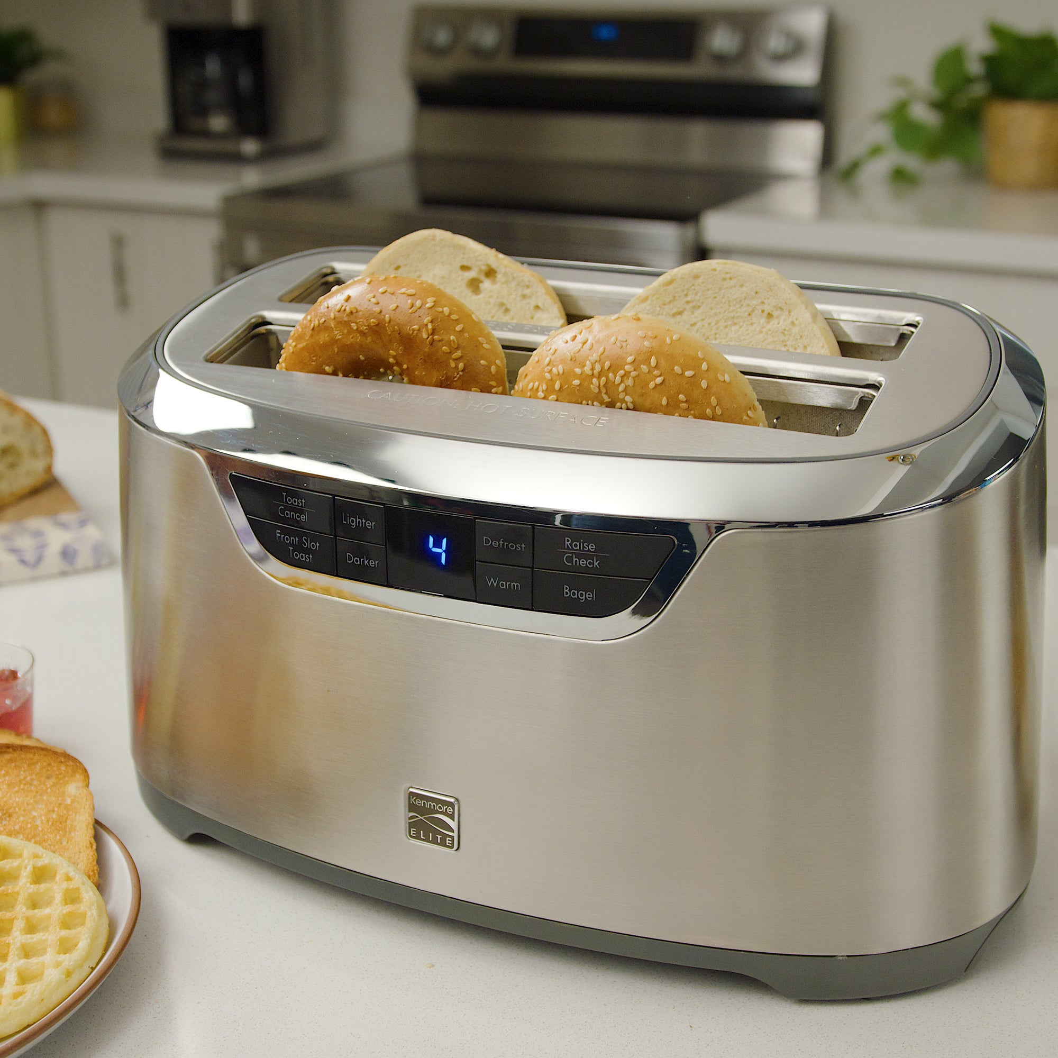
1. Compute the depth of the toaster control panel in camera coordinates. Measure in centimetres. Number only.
71.1
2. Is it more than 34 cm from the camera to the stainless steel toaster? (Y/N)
Y
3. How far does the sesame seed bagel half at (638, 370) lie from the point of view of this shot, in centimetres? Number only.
75.6
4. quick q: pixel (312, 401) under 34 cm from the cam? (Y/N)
N
